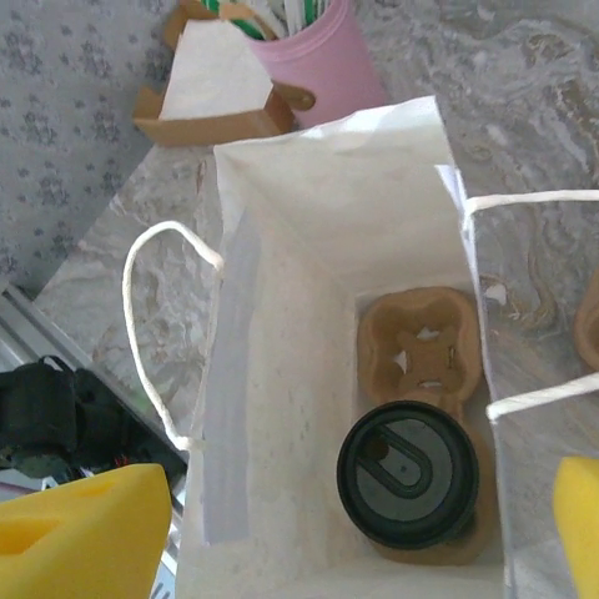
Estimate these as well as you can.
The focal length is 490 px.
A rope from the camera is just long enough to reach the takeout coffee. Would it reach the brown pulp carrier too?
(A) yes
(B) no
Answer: B
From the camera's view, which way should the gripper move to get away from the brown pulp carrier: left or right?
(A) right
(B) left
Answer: B
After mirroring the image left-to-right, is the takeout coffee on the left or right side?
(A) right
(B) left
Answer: B
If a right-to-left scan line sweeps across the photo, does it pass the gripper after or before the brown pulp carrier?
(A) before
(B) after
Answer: B
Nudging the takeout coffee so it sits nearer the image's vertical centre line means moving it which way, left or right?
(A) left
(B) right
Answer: A
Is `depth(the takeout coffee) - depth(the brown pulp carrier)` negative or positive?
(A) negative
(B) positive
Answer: A
